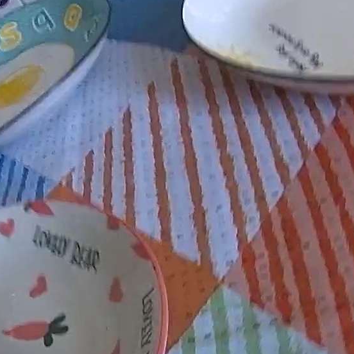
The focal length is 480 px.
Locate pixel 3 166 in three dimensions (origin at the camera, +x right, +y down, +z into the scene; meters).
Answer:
(-0.118, -0.010, 0.312)

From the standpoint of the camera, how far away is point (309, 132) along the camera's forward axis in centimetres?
23.3

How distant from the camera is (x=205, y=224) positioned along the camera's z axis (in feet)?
0.712

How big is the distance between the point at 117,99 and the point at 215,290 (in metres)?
0.163

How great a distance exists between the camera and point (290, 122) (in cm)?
24.2

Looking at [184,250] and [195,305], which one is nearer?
[195,305]

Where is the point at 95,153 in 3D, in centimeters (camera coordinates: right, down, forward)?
(-4.8, -1.5, 28.1)

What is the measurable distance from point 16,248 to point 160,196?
77 millimetres

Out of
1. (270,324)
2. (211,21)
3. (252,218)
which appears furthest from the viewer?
(211,21)

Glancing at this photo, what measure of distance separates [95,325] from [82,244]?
3.4cm

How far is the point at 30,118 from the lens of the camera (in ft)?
0.973

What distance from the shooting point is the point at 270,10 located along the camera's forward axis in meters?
0.304

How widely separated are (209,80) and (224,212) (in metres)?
0.103

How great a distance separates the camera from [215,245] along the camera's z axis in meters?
0.207

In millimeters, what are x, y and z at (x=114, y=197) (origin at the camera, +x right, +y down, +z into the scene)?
(-33, 11, 250)

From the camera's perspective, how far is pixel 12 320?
182 mm

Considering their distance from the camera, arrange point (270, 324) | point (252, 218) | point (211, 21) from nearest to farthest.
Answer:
point (270, 324), point (252, 218), point (211, 21)

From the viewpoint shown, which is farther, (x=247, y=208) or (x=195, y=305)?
(x=247, y=208)

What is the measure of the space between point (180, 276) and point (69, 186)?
0.324 feet

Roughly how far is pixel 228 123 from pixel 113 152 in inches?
2.69

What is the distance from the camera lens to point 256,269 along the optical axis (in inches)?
7.56

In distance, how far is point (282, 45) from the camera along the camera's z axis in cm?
27.6

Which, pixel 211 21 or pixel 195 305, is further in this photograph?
pixel 211 21
